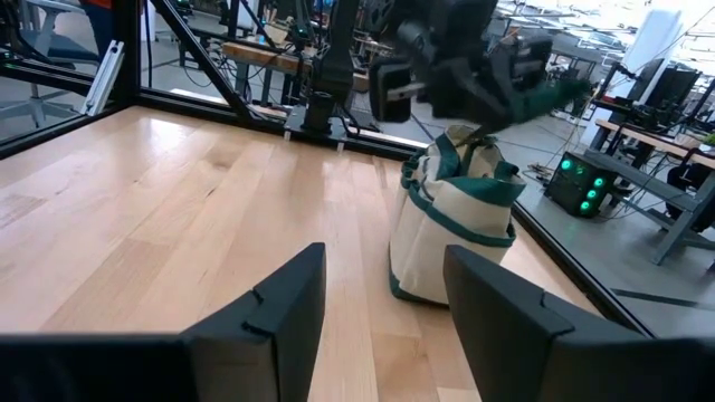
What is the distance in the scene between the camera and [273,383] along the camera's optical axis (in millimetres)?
61

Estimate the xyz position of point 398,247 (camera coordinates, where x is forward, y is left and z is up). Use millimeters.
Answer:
(357, -42, -45)

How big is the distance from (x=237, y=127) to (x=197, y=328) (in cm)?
66.8

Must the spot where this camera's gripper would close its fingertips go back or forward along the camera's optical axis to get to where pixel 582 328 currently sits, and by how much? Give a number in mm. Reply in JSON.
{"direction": "back", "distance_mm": 50}

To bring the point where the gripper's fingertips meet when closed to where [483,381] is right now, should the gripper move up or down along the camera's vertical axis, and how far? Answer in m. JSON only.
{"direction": "down", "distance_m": 0.022}

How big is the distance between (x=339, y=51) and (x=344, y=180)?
23.7 cm

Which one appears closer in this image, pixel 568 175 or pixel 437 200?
pixel 437 200

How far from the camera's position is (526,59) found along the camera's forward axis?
1.138 feet

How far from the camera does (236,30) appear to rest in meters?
1.94

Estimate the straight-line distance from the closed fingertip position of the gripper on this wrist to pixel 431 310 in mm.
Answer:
266

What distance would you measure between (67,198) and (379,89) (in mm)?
332

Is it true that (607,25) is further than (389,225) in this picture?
Yes

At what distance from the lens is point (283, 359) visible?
0.07 meters

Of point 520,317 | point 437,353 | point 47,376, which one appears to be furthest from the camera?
point 437,353

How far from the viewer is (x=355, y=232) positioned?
0.45m

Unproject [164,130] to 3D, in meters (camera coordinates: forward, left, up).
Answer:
(0.583, 0.307, 0.116)

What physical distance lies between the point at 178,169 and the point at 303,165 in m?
0.19

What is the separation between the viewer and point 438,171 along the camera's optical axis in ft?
1.08

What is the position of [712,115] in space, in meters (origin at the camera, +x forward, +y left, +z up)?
(2.446, -2.422, 0.585)

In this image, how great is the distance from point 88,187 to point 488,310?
45.0cm

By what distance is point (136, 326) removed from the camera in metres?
0.25

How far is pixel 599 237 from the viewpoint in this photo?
2725 millimetres

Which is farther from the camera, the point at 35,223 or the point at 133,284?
the point at 35,223

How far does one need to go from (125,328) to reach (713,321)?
9.516 ft

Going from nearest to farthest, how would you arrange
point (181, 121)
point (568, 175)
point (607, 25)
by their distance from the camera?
point (181, 121), point (568, 175), point (607, 25)

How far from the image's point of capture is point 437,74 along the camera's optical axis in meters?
0.34

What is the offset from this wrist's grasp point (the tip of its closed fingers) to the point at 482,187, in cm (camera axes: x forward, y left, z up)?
(18.4, -9.2, 3.0)
